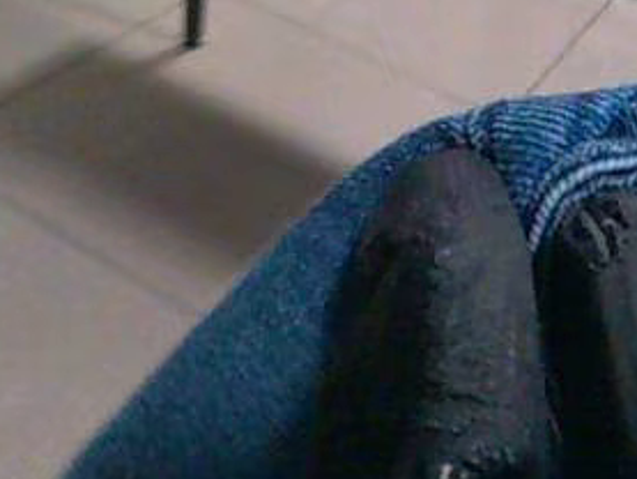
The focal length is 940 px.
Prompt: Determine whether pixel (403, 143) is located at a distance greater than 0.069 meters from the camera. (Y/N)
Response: Y

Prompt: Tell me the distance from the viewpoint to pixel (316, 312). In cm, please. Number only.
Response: 9.8

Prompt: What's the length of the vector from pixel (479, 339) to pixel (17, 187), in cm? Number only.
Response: 106.6

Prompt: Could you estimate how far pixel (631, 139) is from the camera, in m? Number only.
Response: 0.084

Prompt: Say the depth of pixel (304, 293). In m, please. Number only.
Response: 0.099

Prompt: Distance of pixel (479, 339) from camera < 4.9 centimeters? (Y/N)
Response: N

